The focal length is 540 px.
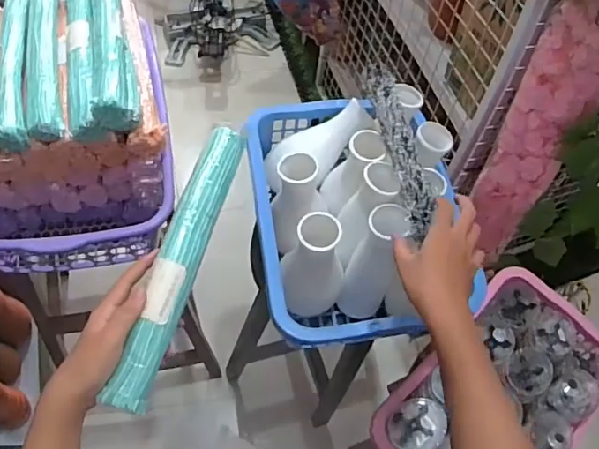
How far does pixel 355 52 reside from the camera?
157.9cm

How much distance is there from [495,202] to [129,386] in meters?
0.723

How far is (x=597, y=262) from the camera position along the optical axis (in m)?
1.377

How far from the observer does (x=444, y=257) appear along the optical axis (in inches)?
22.07

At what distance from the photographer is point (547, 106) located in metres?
0.782

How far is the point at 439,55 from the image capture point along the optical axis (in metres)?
1.113

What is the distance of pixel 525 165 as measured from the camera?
0.866m

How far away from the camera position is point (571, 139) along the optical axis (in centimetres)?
82.0

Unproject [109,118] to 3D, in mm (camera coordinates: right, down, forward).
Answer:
(-223, -122, 599)

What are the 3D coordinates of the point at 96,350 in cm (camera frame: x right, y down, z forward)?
(-17.0, 11.6, 44.0)

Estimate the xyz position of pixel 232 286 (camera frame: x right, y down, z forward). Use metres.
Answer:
(-0.179, 0.172, 1.466)

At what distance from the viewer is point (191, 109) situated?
6.229ft

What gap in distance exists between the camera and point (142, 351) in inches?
18.24
